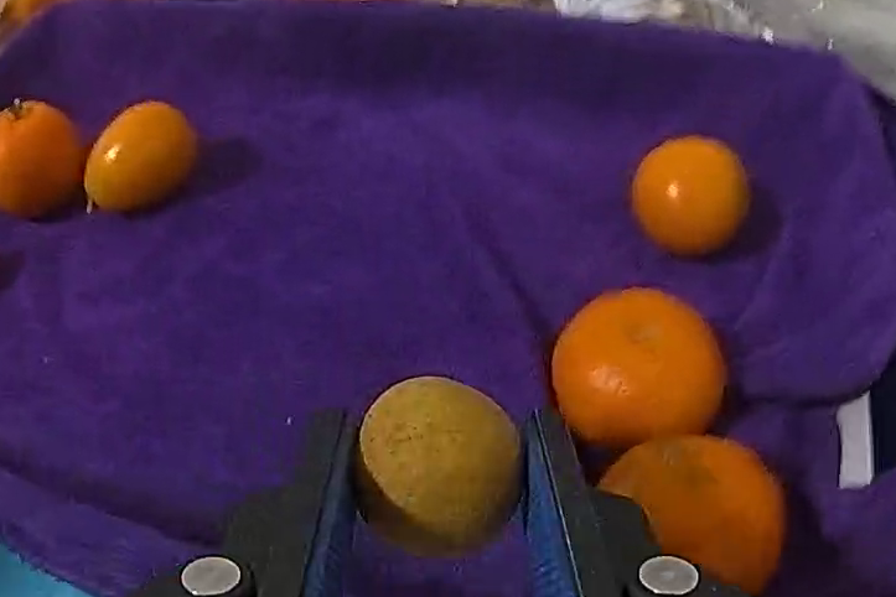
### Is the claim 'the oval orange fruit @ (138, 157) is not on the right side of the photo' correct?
yes

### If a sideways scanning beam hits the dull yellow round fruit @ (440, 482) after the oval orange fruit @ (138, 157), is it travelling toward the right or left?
right

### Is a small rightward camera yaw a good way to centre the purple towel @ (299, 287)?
no

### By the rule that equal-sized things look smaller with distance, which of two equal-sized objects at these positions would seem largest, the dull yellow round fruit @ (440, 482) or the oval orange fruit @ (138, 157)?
the dull yellow round fruit

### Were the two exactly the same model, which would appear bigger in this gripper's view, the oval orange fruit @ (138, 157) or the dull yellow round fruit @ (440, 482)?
the dull yellow round fruit

